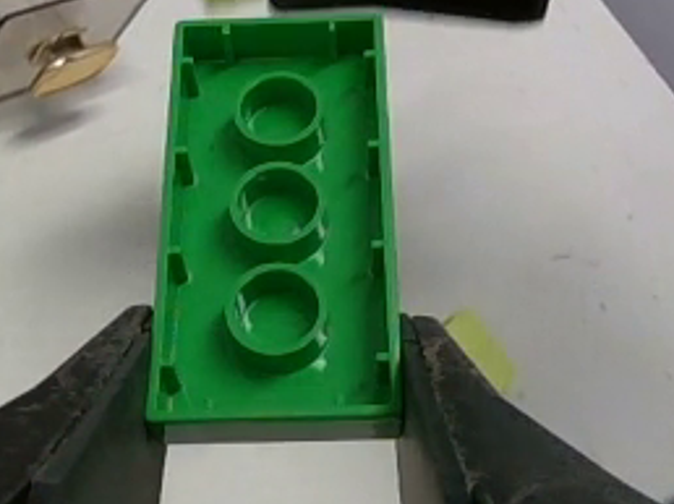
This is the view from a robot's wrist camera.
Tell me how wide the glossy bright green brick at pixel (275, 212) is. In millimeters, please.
31 mm
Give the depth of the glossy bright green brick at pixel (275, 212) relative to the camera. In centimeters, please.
14.5 cm
